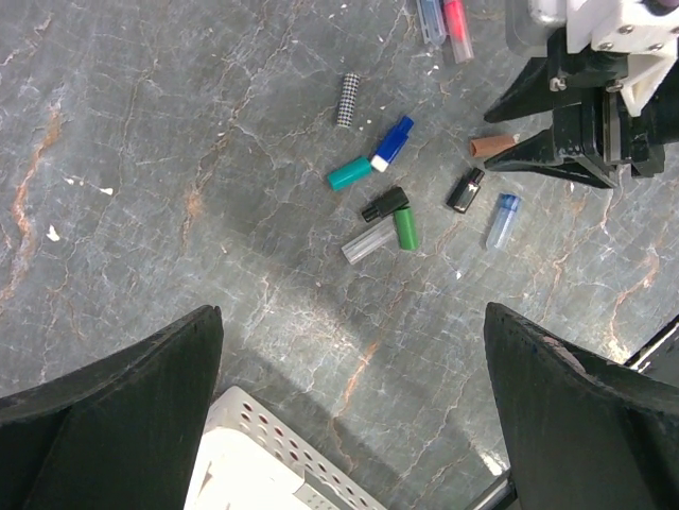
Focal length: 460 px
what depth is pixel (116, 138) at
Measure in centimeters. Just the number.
31

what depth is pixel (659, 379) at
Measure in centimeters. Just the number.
38

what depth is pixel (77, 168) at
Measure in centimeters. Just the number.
31

